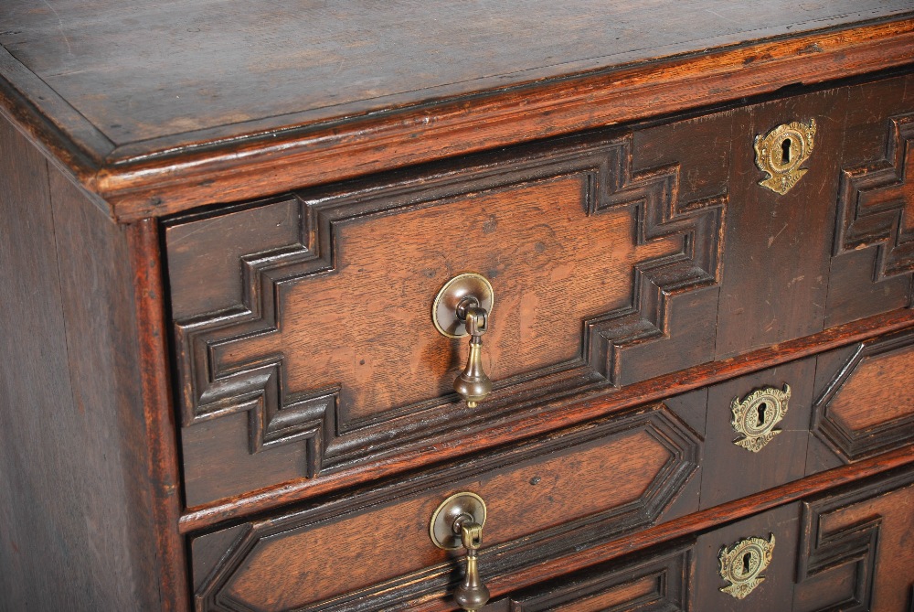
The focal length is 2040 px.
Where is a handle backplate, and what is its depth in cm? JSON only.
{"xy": [456, 300], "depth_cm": 132.0}
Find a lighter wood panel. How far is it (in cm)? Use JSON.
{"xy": [407, 281], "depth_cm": 129.8}
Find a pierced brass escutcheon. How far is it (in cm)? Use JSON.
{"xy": [784, 155], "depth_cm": 141.5}
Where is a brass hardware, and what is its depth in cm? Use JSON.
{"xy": [465, 320], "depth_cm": 132.0}
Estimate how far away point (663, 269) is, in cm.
140.1
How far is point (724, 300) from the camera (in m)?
1.437
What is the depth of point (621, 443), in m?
1.445
